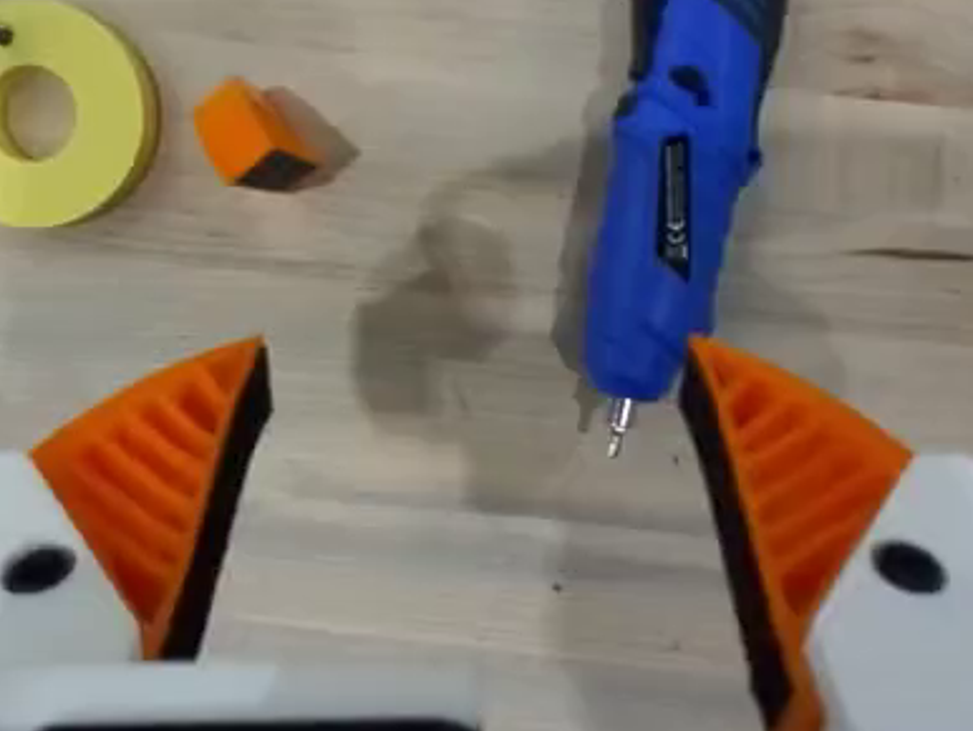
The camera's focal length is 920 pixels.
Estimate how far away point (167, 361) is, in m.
0.382
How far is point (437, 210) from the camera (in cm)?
37.3
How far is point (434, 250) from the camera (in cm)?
37.5
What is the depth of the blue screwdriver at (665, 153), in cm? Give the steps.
Real size ≈ 5.4 cm
Edges: (608, 144), (754, 169)
Size in pixels = √((754 − 608)² + (169 − 144)²) = 148 px
Distance from the camera = focal length × real size / size in pixels = 920 × 5.4 / 148 = 33.6 cm
